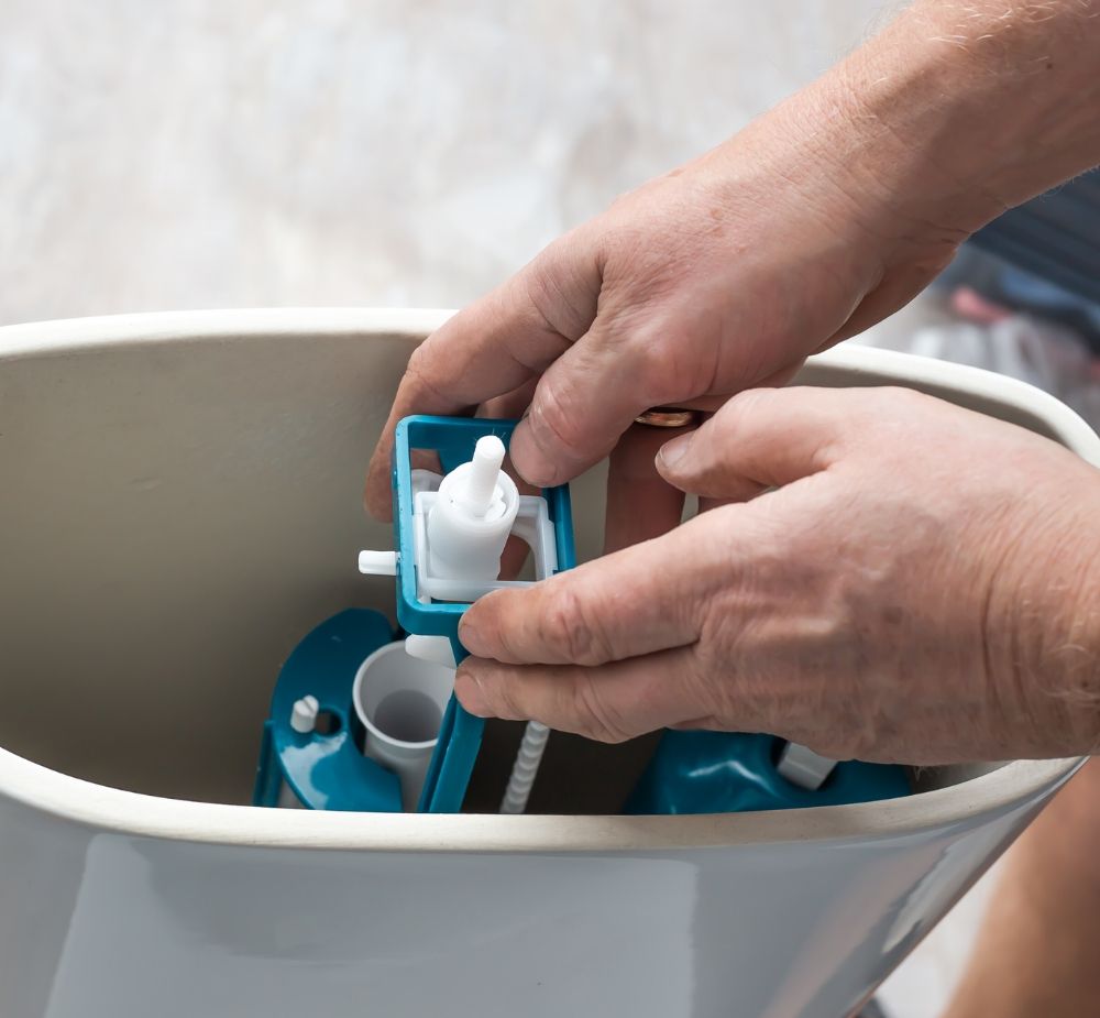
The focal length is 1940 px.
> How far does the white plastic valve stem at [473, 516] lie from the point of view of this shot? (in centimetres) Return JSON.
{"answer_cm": 58.9}
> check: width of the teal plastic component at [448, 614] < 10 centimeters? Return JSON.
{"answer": true}
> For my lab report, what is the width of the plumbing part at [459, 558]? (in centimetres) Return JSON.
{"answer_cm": 6.4}
